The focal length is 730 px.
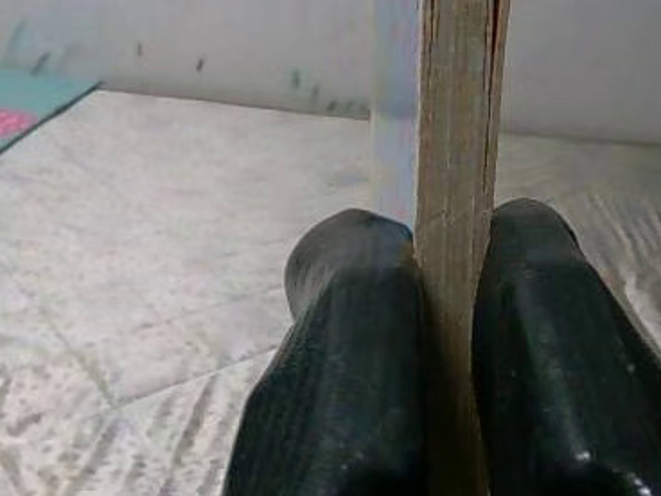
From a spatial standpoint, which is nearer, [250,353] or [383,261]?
[383,261]

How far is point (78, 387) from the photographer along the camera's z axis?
699mm

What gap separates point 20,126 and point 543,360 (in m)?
1.33

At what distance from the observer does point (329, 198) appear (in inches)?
42.81

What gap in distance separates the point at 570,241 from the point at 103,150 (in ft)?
3.97

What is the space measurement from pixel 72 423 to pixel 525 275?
0.65 m

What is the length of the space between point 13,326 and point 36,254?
151mm

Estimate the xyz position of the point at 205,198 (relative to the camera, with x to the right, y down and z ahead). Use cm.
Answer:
(-17.8, -7.2, 106.6)

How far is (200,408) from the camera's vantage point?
0.68 m

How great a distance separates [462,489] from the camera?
8.4cm

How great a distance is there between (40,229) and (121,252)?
0.411ft

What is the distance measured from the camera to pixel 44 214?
1.00 metres

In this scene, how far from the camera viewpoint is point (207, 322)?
798 mm

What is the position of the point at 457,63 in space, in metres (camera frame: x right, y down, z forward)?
(0.014, -0.019, 0.075)

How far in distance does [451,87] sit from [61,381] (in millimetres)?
696

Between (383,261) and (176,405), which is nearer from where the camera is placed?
(383,261)

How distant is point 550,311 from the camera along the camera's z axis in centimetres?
6.7

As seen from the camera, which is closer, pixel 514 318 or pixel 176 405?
pixel 514 318

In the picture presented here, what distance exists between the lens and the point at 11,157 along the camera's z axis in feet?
3.81

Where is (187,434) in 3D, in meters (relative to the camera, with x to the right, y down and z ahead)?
(-0.122, 0.160, 0.648)

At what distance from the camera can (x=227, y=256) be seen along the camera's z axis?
0.92 metres
